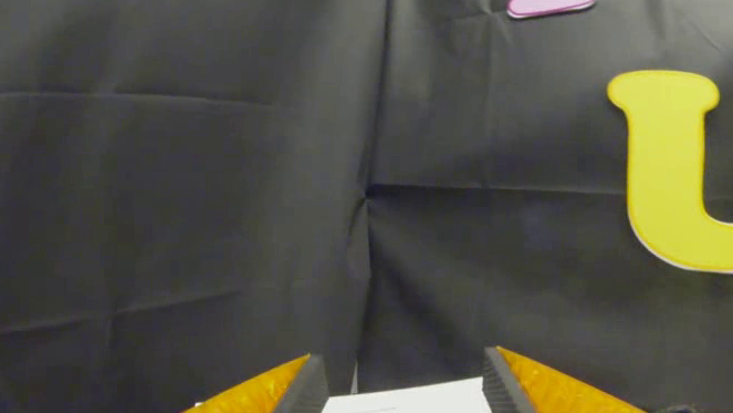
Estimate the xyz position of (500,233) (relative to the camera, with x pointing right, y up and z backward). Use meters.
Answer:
(0.234, -0.053, -0.585)

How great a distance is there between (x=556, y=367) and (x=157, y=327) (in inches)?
28.12

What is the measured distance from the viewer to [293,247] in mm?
676

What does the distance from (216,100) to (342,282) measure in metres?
0.49

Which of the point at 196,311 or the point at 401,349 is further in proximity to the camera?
the point at 401,349

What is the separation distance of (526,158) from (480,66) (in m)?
0.23

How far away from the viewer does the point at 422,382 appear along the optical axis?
2.335 feet

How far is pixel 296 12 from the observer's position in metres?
0.65

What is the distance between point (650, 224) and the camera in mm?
398

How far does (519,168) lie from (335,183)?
1.195 ft

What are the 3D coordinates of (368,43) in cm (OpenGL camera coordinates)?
(-0.3, 43.3, -74.9)

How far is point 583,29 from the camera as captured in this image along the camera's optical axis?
0.45m

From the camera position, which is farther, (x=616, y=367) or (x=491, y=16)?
(x=491, y=16)

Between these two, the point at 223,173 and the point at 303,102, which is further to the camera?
the point at 303,102

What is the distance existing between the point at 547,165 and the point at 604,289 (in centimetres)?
25.1

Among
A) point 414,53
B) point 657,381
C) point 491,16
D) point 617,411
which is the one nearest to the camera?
point 617,411

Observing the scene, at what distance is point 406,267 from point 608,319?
0.41 metres

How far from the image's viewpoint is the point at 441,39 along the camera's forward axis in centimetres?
68.0

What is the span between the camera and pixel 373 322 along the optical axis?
798mm

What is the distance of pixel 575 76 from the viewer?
0.47 metres

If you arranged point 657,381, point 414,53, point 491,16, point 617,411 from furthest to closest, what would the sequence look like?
point 414,53 → point 491,16 → point 657,381 → point 617,411

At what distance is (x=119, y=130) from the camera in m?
0.47

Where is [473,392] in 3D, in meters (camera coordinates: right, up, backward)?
(0.072, -0.148, -0.207)
